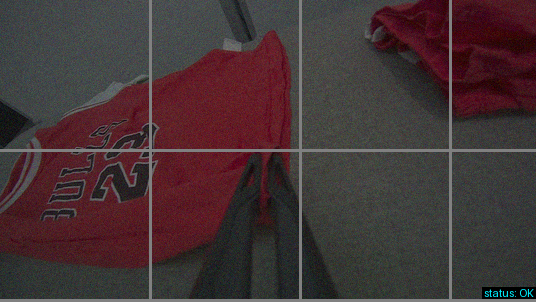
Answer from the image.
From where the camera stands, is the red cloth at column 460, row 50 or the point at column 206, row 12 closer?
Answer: The red cloth at column 460, row 50
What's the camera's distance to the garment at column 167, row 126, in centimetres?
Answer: 22.4 cm
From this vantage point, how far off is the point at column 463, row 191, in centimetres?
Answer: 11.6 cm
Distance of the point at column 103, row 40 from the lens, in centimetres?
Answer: 58.2 cm
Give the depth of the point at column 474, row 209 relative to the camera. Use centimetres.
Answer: 11.0 cm
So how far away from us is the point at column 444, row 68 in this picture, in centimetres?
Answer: 13.0 cm
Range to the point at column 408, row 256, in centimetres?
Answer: 10.8 cm
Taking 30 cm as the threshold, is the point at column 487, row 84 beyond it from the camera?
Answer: No
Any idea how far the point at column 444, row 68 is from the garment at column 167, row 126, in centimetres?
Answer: 24.5 cm
